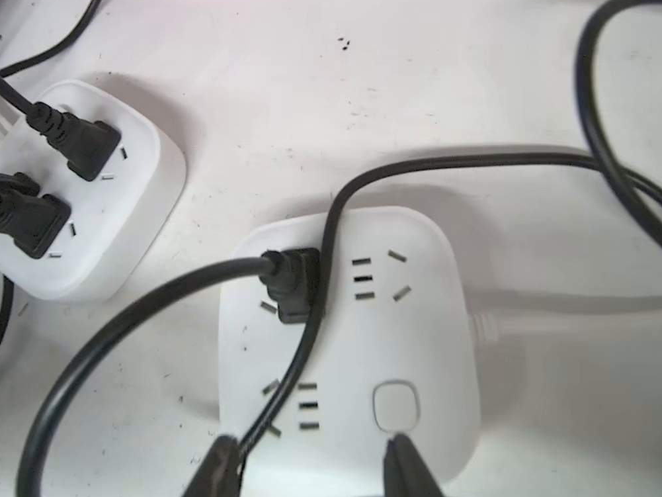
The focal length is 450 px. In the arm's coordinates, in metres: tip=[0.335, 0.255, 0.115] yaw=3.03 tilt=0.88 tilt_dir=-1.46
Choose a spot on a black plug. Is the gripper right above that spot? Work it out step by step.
Black plug: at (86, 140)
Spot straight below the gripper: (362, 435)
Offset right in the image: about -0.122 m
Offset up in the image: about 0.114 m
Image right, in the arm's axes = (cos(yaw), sin(yaw)) = (cos(3.03), sin(3.03)) = (-0.994, 0.111)
Image up, in the arm's axes = (-sin(yaw), cos(yaw)) = (-0.111, -0.994)
Move = offset right * image right + offset up * image up = -0.122 * (-0.994, 0.111) + 0.114 * (-0.111, -0.994) = (0.109, -0.127) m
Goal = tip + move = (0.335, 0.255) + (0.109, -0.127) = (0.444, 0.128) m
Length of the move = sqrt(0.109^2 + (-0.127)^2) = 0.167 m
Lined up (within 0.02 m)? 0.167 >= 0.02, so no
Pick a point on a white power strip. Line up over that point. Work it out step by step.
White power strip: at (122, 204)
Spot straight below the gripper: (362, 435)
Offset right in the image: about -0.110 m
Offset up in the image: about 0.089 m
Image right, in the arm's axes = (cos(yaw), sin(yaw)) = (cos(3.03), sin(3.03)) = (-0.994, 0.111)
Image up, in the arm's axes = (-sin(yaw), cos(yaw)) = (-0.111, -0.994)
Move = offset right * image right + offset up * image up = -0.110 * (-0.994, 0.111) + 0.089 * (-0.111, -0.994) = (0.099, -0.101) m
Goal = tip + move = (0.335, 0.255) + (0.099, -0.101) = (0.434, 0.154) m
Length of the move = sqrt(0.099^2 + (-0.101)^2) = 0.141 m
Lined up before the move (within 0.02 m)? 0.141 >= 0.02, so no
